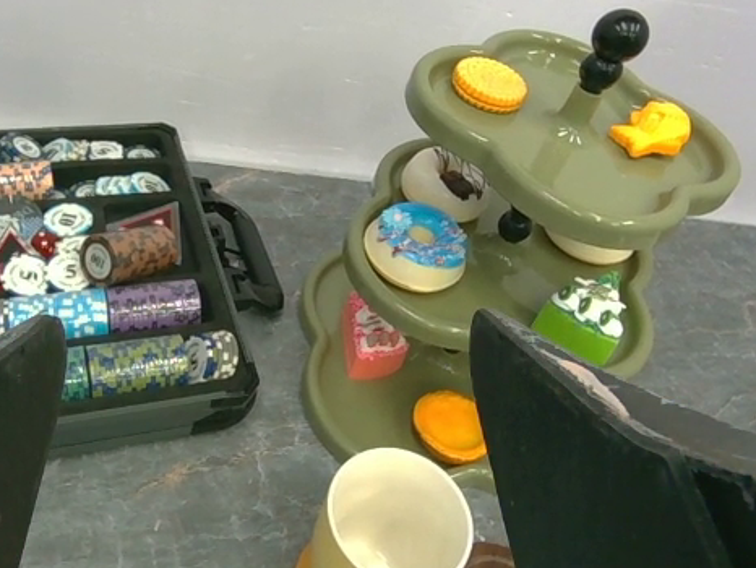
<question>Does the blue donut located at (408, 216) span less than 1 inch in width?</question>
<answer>no</answer>
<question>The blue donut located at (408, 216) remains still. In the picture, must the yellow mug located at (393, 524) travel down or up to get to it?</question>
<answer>up</answer>
